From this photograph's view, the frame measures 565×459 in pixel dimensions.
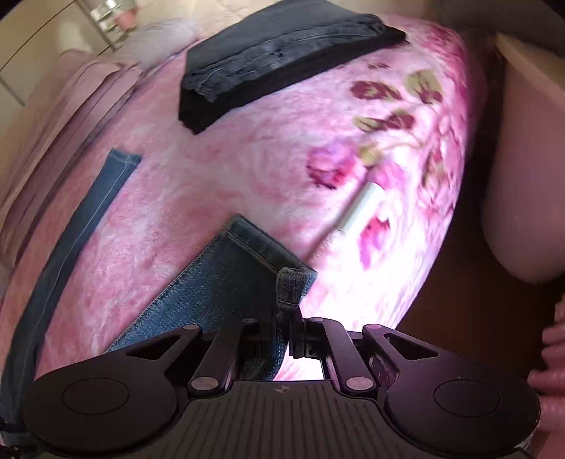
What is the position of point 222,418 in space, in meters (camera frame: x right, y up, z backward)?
(-0.012, -0.037, -0.044)

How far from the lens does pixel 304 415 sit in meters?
0.05

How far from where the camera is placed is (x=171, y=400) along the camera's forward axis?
48 millimetres

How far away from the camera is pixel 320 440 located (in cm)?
3.9

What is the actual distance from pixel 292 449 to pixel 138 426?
0.099 ft

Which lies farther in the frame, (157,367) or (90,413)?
(157,367)

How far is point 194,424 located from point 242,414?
1.0 centimetres

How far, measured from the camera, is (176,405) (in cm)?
4.7

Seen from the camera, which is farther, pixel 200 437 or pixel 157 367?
pixel 157 367

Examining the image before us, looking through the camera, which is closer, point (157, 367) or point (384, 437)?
point (384, 437)

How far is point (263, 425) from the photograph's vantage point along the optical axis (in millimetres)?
44

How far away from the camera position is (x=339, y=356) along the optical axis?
69 millimetres

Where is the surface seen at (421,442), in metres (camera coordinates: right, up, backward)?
(0.027, -0.038, -0.034)

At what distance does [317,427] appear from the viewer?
4.2 cm

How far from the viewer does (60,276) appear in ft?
1.09

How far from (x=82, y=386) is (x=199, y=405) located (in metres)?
0.03

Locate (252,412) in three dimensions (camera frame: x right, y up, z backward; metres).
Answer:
(-0.005, -0.036, -0.047)

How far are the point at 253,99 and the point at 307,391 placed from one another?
1.214 feet

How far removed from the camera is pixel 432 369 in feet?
0.18

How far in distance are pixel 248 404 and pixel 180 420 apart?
0.61 inches

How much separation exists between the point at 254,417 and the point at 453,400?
0.149ft
